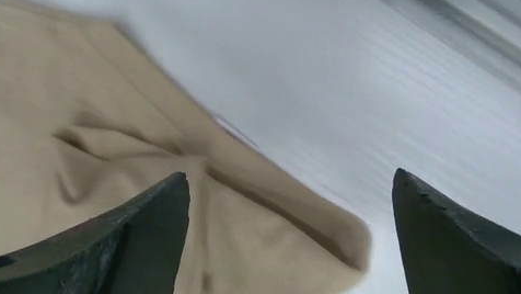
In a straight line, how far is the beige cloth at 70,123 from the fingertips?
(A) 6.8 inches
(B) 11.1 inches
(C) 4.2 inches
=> A
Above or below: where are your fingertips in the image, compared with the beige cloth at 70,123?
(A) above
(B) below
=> B
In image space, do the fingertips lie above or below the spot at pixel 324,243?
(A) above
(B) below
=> A
